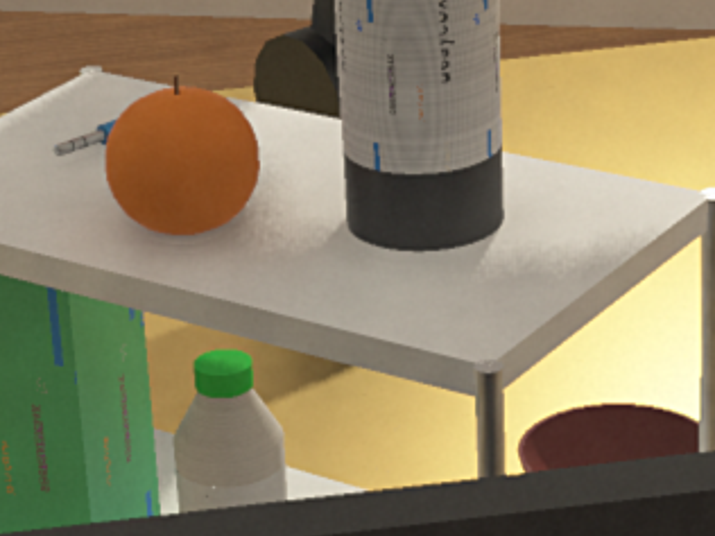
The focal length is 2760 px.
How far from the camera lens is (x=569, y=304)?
1.248 meters

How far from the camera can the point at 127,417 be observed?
4.799ft

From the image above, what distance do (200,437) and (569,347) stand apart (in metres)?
0.412

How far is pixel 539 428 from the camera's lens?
157.9 cm

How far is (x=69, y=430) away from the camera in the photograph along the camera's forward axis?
142.2 centimetres

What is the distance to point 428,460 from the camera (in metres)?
1.620

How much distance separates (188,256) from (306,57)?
1.478 ft

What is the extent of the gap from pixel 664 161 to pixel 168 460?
1.838 ft

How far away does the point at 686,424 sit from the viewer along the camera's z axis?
1578mm

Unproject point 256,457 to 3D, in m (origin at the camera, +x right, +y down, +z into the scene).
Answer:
(-0.051, 0.096, 1.393)

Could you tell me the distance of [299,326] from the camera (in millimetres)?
1249

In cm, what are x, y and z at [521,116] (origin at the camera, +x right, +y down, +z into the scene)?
(12.4, -11.5, 210.3)

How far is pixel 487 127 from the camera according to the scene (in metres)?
1.297

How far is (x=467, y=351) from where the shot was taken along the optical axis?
1209 millimetres

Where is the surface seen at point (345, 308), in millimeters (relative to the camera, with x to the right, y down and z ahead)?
(-6, 18, 1254)
